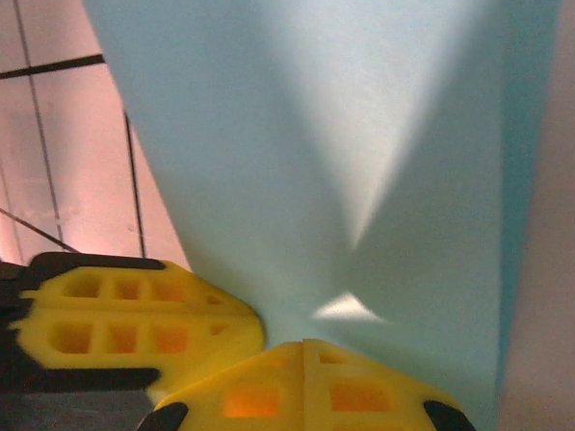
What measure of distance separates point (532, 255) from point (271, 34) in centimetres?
7.7

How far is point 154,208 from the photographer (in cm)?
15.3

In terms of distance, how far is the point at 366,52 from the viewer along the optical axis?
81mm

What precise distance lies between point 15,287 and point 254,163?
7.5cm

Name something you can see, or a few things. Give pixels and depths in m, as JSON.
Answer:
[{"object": "creased paper", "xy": [371, 131], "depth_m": 0.084}]

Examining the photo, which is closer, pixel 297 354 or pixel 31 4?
pixel 297 354

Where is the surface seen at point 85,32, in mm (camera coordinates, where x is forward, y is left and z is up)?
(158, 83, 76)

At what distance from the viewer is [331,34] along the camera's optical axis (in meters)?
0.085

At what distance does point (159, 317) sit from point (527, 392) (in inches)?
3.57

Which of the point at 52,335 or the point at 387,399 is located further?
the point at 52,335

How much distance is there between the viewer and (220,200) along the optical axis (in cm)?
12.4

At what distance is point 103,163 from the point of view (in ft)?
0.568

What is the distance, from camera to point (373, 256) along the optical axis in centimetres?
9.1

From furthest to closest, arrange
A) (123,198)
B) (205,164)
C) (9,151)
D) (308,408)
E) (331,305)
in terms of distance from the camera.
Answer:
(9,151) > (123,198) > (205,164) > (331,305) > (308,408)

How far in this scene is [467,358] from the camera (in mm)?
80

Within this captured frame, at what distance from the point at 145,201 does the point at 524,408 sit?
0.461ft

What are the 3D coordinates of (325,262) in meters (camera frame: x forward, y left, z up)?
(0.101, -0.010, -0.012)

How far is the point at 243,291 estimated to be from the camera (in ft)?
0.415
